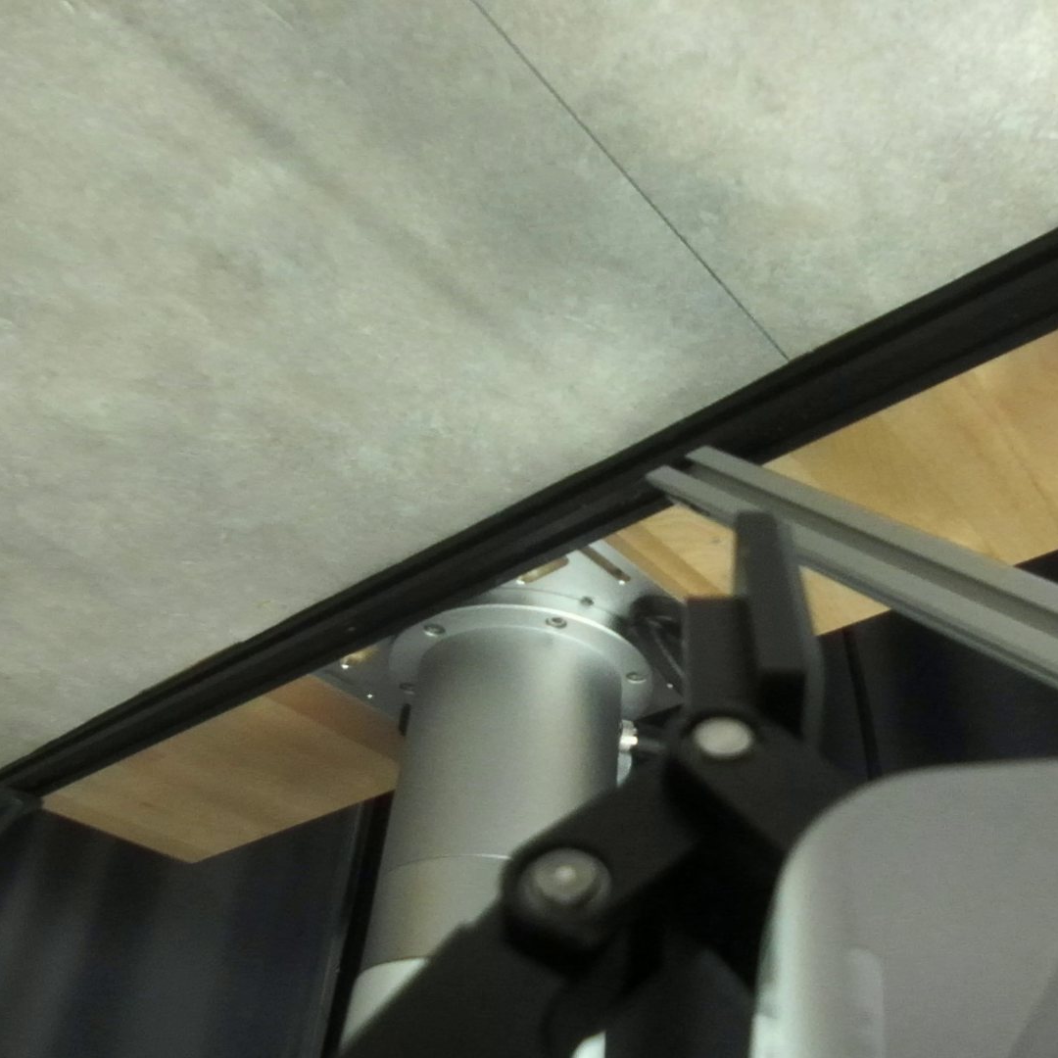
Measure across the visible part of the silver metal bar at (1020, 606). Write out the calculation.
Actual span: about 2.2 cm
Edge pixels: (1000, 659), (1033, 574)
Span in pixels = sqrt((1033 - 1000)^2 + (659 - 574)^2) = 91 px
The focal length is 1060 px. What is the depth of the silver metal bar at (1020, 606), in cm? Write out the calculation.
Depth = focal length * actual span / span in pixels = 1060 * 2.2 / 91 = 25.6 cm
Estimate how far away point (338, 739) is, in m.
0.582
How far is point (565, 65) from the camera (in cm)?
27.6
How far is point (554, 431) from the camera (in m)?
0.384
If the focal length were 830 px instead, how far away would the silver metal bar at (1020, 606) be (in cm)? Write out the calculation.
Depth = focal length * actual span / span in pixels = 830 * 2.2 / 91 = 20.1 cm
